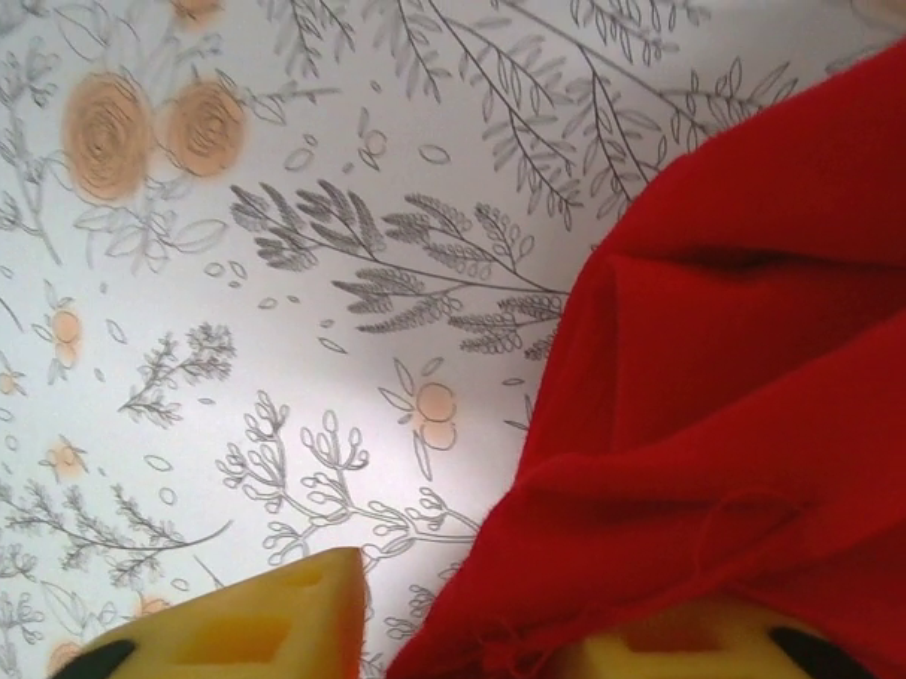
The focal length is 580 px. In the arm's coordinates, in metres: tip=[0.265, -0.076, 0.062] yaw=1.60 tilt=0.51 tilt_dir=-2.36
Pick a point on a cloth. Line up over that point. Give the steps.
Cloth: at (718, 446)
Where the gripper would land: (450, 571)
Error right in the image ≈ 0.038 m
Error up in the image ≈ 0.025 m
Image right, in the arm's axes = (cos(yaw), sin(yaw)) = (cos(1.60), sin(1.60)) = (-0.029, 1.000)
Image up, in the arm's axes = (-sin(yaw), cos(yaw)) = (-1.000, -0.029)
Move = error right * image right + error up * image up = 0.038 * (-0.029, 1.000) + 0.025 * (-1.000, -0.029) = (-0.026, 0.037) m
New position = tip + move = (0.265, -0.076) + (-0.026, 0.037) = (0.239, -0.039) m
Length of the move = sqrt((-0.026)^2 + 0.037^2) = 0.045 m
Lined up before moving (within 0.02 m)? 0.045 >= 0.02, so no
